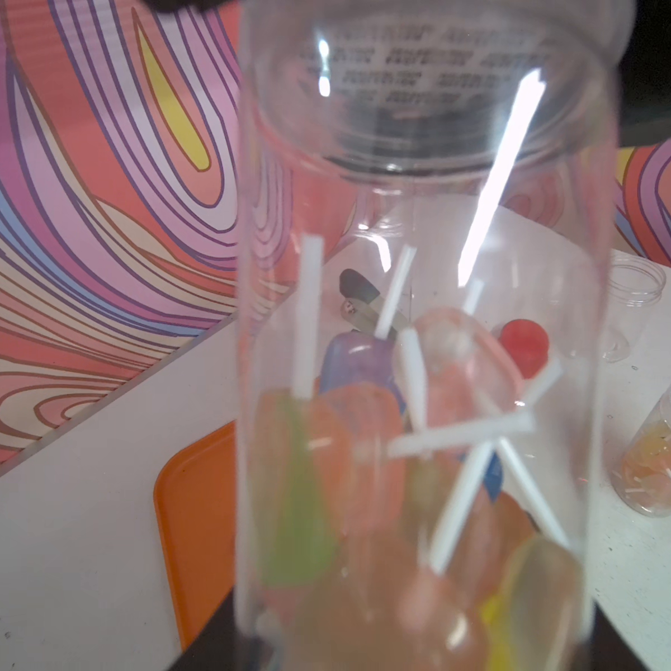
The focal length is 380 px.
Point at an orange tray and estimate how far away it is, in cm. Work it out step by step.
Pixel: (196, 478)
Edge pixels: (160, 535), (234, 535)
Size in pixels = 234 - 160 = 74 px
True size ≈ 6.8 cm
Distance = focal length × true size / size in pixels = 380 × 6.8 / 74 = 34.9 cm
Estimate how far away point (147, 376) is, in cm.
49.3
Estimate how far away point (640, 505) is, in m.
0.32
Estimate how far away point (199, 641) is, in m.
0.06
